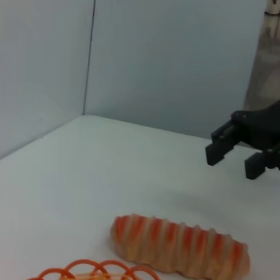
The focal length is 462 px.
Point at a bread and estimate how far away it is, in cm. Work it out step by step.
Position in the image: (181, 249)
Edge pixels: (110, 233), (250, 264)
Span in pixels = √((250 - 110)² + (264 - 233)²) = 143 px
True span ≈ 13.9 cm
Distance from the camera = focal length × true span / span in pixels = 462 × 13.9 / 143 = 44.9 cm
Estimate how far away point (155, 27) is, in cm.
87.2
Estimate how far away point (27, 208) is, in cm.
56.6
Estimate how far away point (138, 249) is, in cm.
46.5
